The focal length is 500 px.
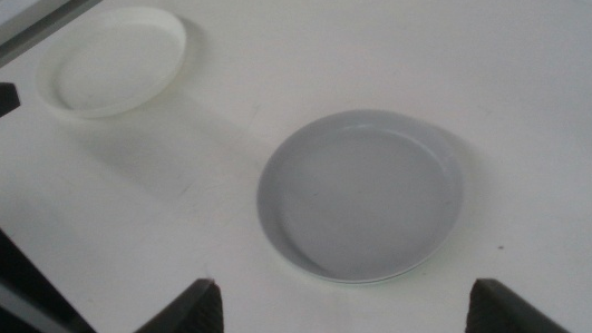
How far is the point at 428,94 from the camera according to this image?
516mm

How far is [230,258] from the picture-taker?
43.6 cm

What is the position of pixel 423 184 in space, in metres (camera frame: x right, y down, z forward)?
(0.113, 0.016, 0.444)

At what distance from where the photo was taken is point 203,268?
0.43 metres

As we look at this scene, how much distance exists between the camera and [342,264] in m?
0.41

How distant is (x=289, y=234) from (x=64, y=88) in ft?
1.19

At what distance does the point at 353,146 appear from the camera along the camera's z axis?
48.5 cm

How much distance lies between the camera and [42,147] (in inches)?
22.22

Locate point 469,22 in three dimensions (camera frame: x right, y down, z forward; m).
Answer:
(0.197, -0.163, 0.572)

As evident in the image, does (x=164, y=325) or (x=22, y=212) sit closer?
(x=164, y=325)

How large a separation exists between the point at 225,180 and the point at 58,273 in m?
0.17

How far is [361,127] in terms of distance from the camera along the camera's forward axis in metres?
0.50

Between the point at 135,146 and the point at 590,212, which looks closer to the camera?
the point at 590,212

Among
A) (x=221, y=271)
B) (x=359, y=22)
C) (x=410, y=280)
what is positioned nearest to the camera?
(x=410, y=280)

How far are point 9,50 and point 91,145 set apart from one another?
280 mm

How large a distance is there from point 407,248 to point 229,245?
154 mm

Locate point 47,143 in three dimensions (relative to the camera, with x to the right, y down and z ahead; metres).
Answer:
(-0.274, -0.026, 0.567)

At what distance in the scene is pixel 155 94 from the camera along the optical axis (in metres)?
0.58

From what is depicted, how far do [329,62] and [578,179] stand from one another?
28.1 cm

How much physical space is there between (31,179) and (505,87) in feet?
1.63

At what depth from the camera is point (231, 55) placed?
60.9 centimetres

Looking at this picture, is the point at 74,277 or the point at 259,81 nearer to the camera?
the point at 74,277

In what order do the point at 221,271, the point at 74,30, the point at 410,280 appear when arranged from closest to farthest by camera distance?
the point at 410,280
the point at 221,271
the point at 74,30
